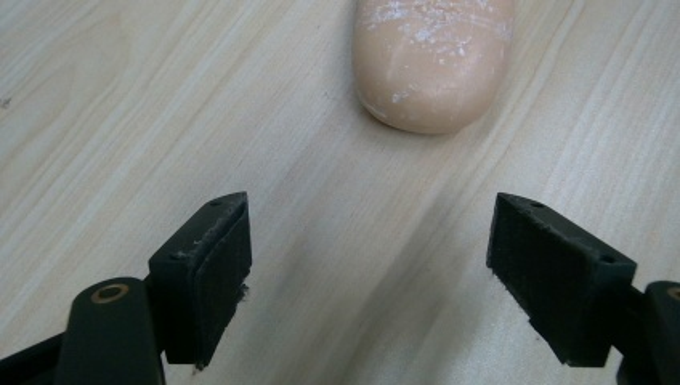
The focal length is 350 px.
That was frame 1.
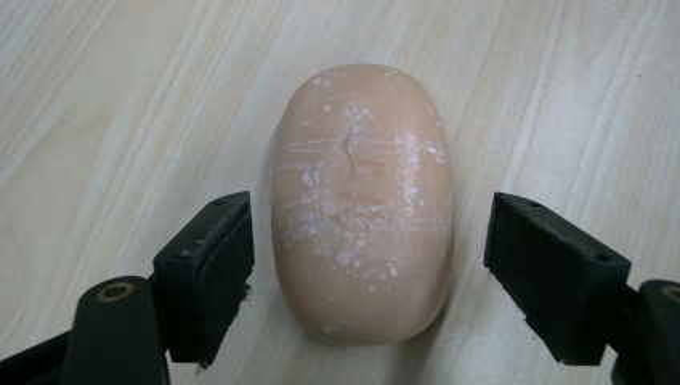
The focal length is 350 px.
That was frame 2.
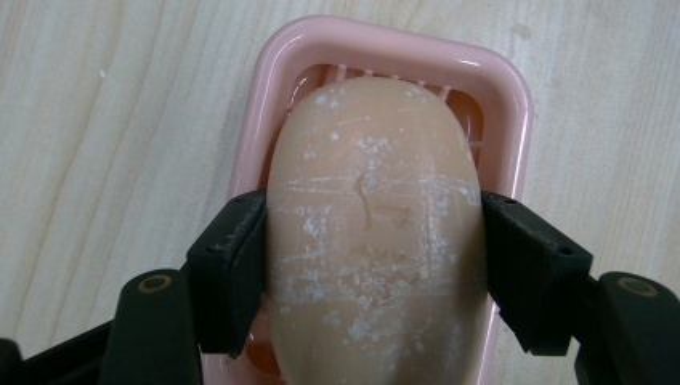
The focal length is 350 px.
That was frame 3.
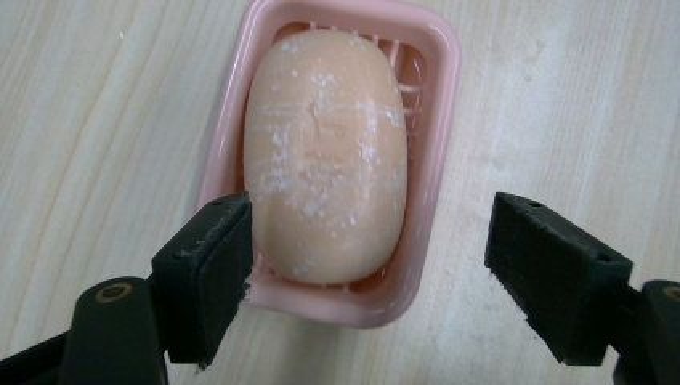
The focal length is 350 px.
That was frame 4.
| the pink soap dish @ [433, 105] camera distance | 13.1cm |
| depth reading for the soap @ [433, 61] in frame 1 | 11.5cm |
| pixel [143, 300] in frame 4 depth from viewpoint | 6.3cm |
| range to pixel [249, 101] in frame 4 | 12.5cm |
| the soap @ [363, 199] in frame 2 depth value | 10.3cm |
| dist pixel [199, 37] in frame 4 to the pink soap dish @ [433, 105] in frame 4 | 11.4cm |
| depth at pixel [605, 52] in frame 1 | 14.3cm |
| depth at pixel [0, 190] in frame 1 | 13.9cm |
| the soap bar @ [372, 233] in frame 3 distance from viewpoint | 7.4cm |
